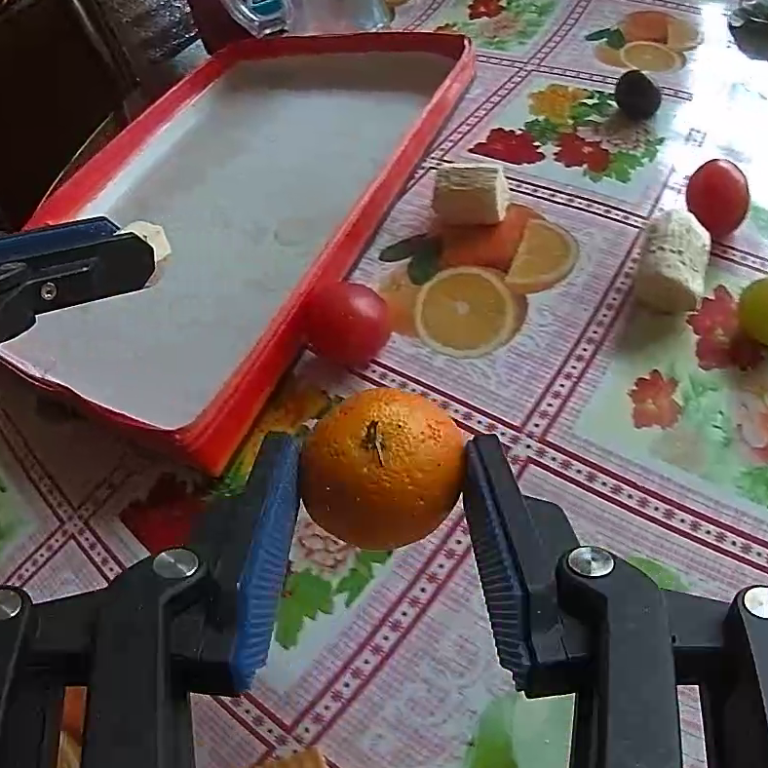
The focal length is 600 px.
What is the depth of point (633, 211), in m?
0.256
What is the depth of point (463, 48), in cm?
35.7
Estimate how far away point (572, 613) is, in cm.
6.9
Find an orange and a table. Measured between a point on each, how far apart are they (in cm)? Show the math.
Orange: at (384, 467), depth ~ 11.0 cm
Table: at (655, 452), depth ~ 17.7 cm
Difference in the image plane ~ 9.2 cm
Depth difference = 17.7 - 11.0 = 6.7 cm
Distance = sqrt(difference in the image plane**2 + depth difference**2) = sqrt(9.2**2 + 6.7**2) = 11.4 cm
